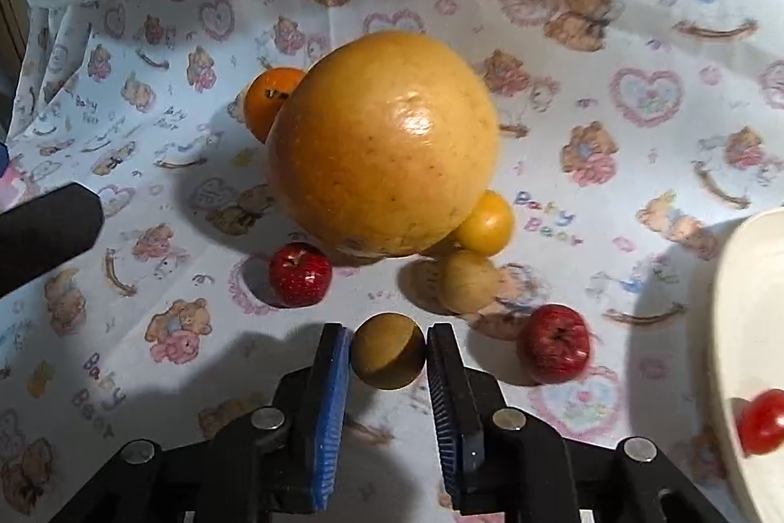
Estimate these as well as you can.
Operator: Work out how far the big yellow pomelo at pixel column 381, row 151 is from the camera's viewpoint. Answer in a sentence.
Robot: Along the camera's viewing axis, the big yellow pomelo at pixel column 381, row 151 is 12.6 centimetres out.
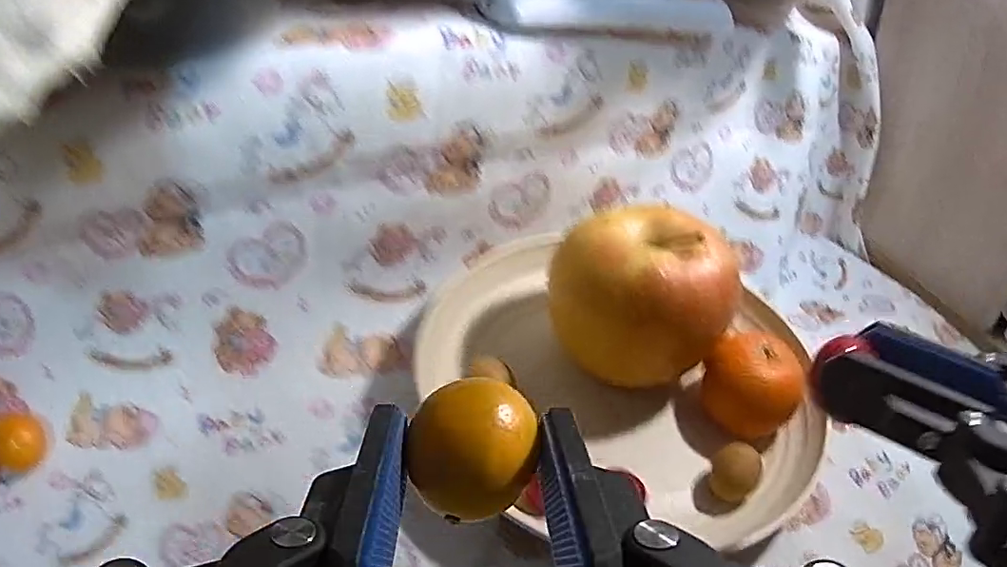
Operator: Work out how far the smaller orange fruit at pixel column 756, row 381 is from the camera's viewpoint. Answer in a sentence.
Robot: Along the camera's viewing axis, the smaller orange fruit at pixel column 756, row 381 is 23.0 centimetres out.
